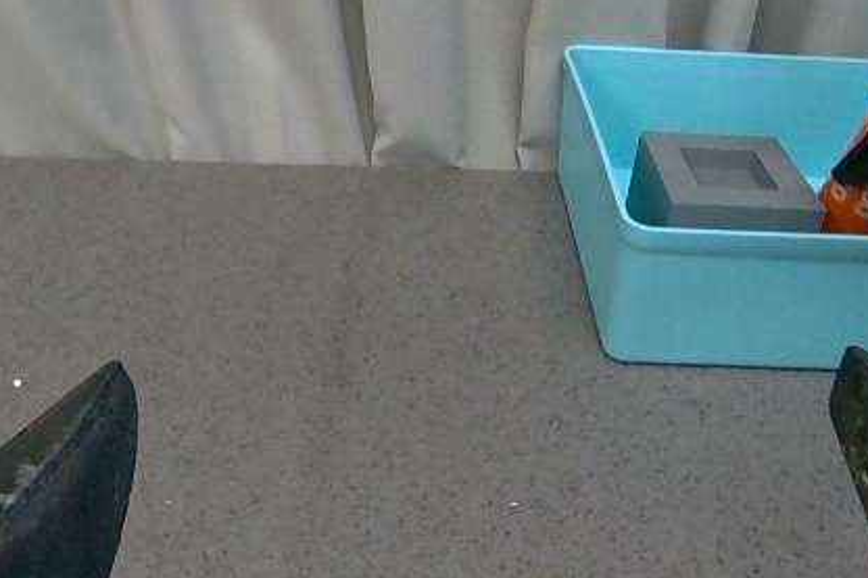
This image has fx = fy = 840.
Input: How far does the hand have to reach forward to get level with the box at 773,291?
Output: 29 centimeters
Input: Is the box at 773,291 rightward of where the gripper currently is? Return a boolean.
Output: true
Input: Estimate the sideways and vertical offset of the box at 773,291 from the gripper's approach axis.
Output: 19 centimeters to the right, then 18 centimeters down
